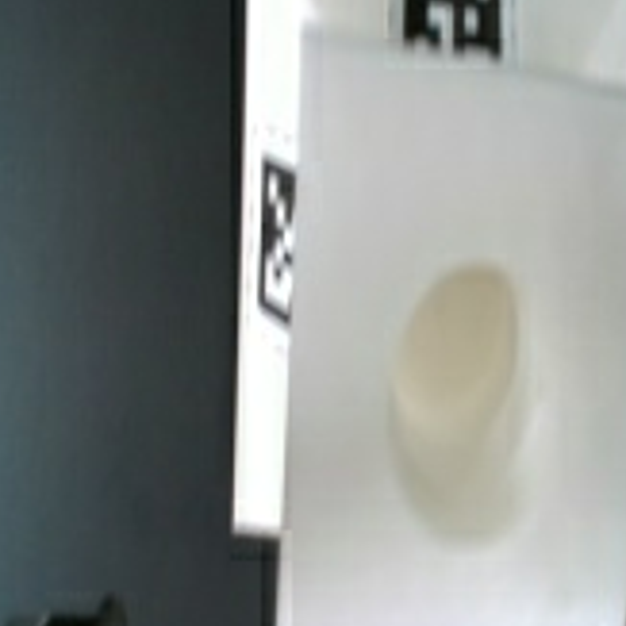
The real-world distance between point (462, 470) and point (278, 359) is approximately 6.4 cm.
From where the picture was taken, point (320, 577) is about 9.3 cm away.
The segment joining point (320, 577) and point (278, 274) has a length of 6.4 cm.
